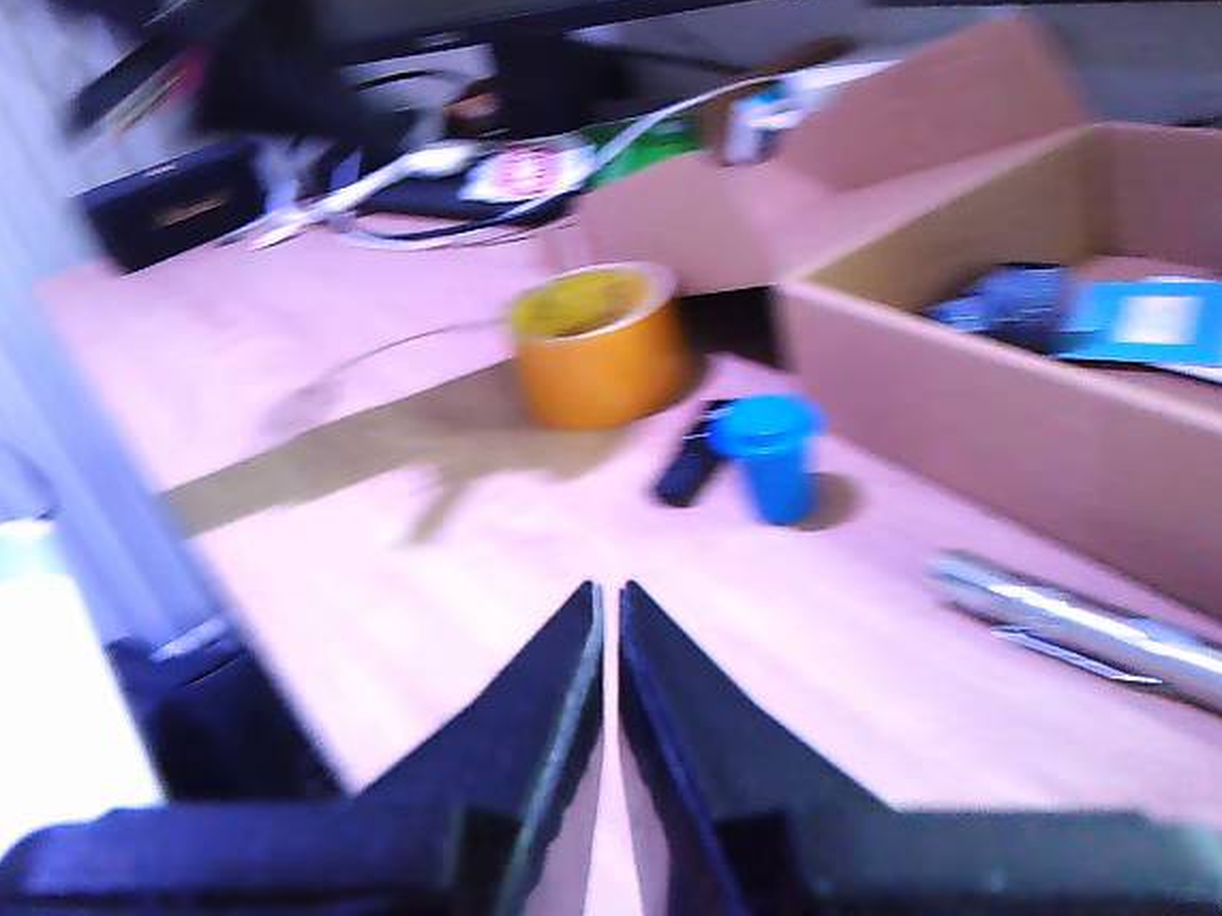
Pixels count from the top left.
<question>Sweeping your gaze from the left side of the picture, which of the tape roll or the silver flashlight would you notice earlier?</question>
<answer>the tape roll</answer>
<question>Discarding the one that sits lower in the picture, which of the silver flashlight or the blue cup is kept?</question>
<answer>the blue cup</answer>
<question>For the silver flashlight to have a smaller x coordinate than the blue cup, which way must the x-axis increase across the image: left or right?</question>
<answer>left</answer>
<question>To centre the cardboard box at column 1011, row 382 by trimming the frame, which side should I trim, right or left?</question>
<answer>left</answer>
